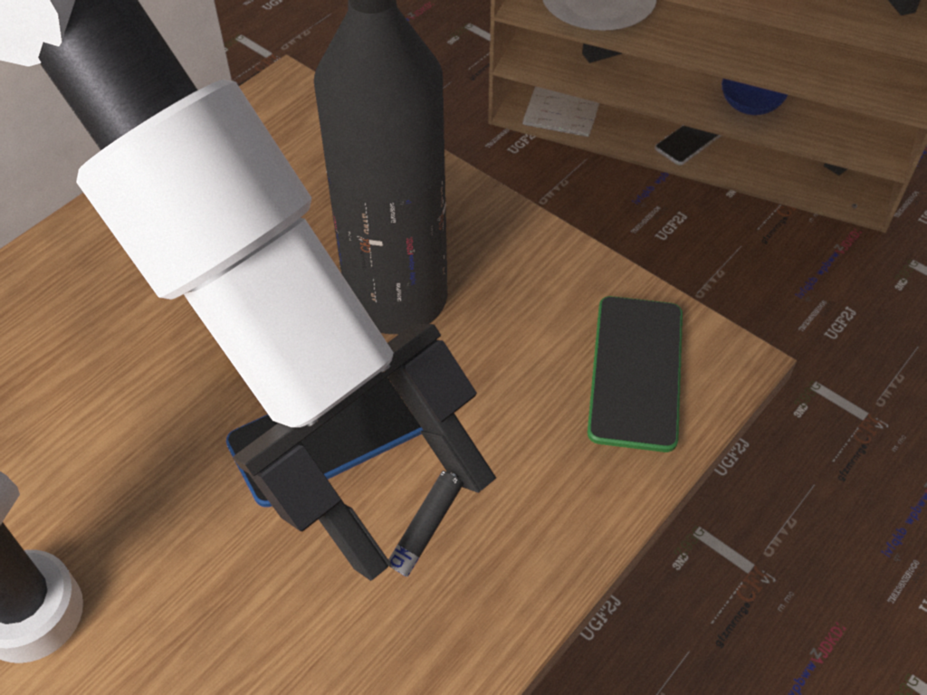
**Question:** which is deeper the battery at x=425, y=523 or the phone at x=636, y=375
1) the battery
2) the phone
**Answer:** 2) the phone

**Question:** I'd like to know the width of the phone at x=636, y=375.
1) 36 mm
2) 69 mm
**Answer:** 2) 69 mm

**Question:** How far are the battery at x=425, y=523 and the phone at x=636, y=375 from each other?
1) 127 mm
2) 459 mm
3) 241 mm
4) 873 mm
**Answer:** 2) 459 mm

